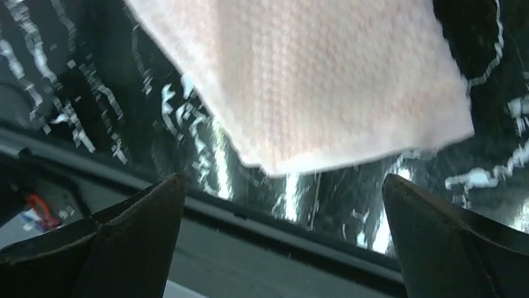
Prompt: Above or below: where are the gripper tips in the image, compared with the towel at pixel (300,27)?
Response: below

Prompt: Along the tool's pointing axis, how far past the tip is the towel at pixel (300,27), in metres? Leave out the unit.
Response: 0.048

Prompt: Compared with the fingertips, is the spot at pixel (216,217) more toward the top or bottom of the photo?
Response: bottom

